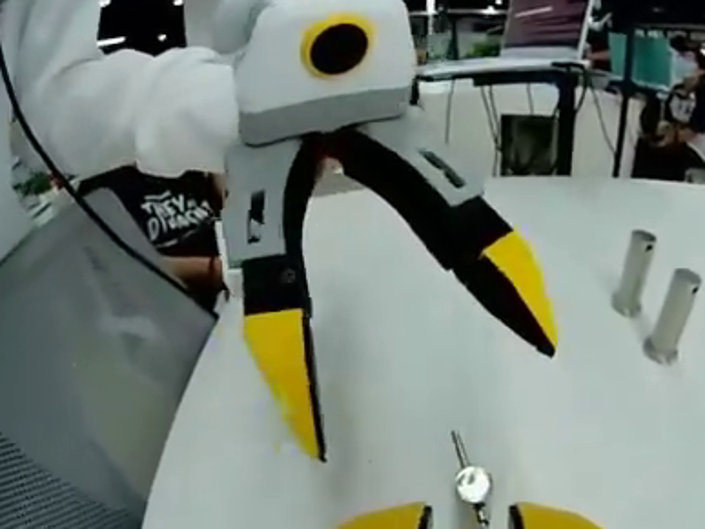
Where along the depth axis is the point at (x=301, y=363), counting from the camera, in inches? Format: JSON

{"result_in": 5}

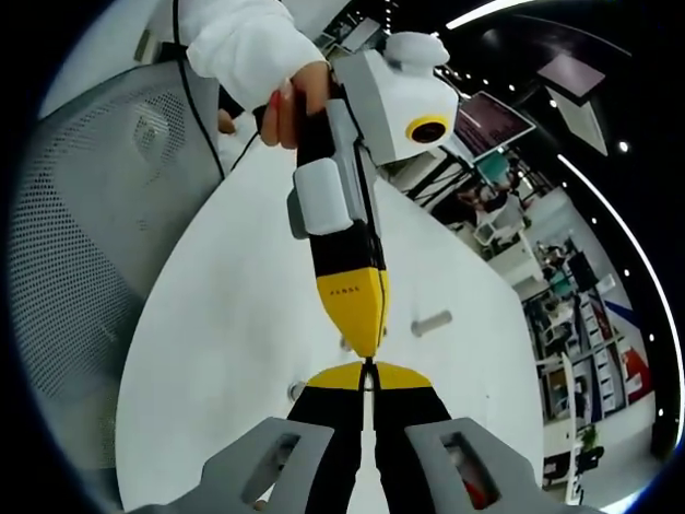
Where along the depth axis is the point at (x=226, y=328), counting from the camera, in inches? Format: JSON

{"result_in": 8}

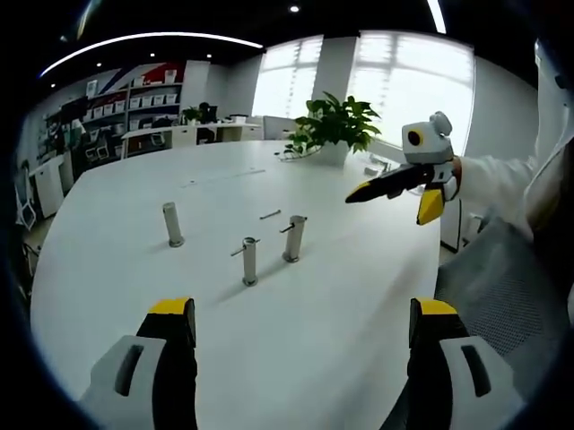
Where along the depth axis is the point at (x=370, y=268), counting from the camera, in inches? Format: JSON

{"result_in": 11}

